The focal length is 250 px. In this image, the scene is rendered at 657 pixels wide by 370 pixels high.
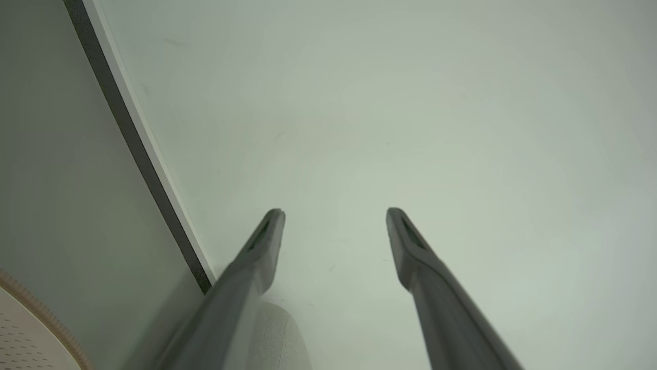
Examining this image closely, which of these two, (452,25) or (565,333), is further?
(565,333)

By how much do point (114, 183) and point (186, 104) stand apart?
9.48 inches

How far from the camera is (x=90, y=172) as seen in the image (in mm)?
487

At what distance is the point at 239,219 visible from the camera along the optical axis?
68.2 cm

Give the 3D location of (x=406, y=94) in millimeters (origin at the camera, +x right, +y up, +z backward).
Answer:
(162, 210, -522)

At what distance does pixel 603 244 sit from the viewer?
67.6 cm

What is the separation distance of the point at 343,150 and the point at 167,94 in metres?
0.404

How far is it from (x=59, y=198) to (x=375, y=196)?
0.639 metres

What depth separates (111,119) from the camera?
53.7 centimetres

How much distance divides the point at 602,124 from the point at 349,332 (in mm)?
928

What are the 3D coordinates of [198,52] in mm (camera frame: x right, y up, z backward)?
(-262, 286, -492)

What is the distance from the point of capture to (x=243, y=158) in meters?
0.597

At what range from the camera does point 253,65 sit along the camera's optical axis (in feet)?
1.645

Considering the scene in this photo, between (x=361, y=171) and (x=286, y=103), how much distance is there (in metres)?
0.230

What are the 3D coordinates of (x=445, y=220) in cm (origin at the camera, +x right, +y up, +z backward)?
(30.9, -6.8, -66.4)

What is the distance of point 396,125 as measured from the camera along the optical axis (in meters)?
0.553

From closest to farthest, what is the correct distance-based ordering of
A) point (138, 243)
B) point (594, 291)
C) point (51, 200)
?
1. point (51, 200)
2. point (138, 243)
3. point (594, 291)

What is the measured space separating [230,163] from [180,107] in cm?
16.0

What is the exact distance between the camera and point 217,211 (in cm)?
67.3

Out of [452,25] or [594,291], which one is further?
[594,291]

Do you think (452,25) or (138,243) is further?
(138,243)

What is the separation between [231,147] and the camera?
58.5 centimetres

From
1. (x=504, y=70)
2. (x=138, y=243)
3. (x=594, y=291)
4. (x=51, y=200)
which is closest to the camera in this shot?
(x=51, y=200)
